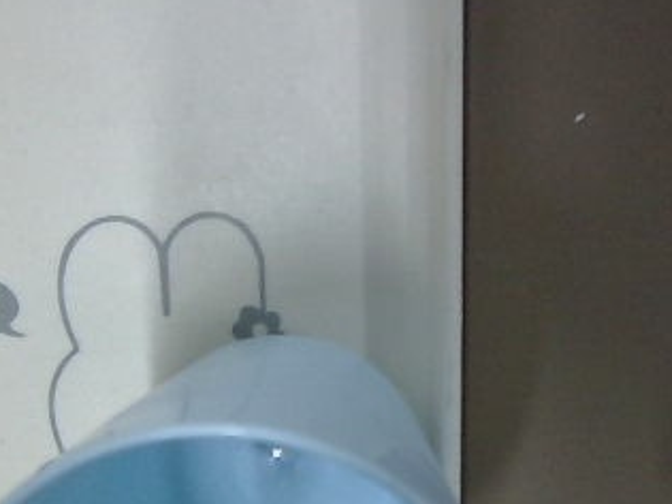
What distance separates the spot at 5,186 from the camera in mm? Answer in a sentence.
Answer:
I'd estimate 200 millimetres.
Could you estimate how far the spot at 316,127 is from the camera in mm? Tell me briefly.
Answer:
Roughly 194 millimetres.
I'm checking: the spot at 395,334 further than 120 millimetres from the camera?
Answer:
Yes
If you stretched a string from the spot at 316,127 straight to the spot at 99,413, how long would it be in mm? Tell me briefly.
Answer:
~75 millimetres
The spot at 173,453 to the spot at 5,186, how far in mm? Tell me briefly.
Answer:
Around 63 millimetres.
I'd like the distance from the camera to the spot at 274,319. Measure in mm. Answer in a sentence.
Answer:
I'd say 202 millimetres.
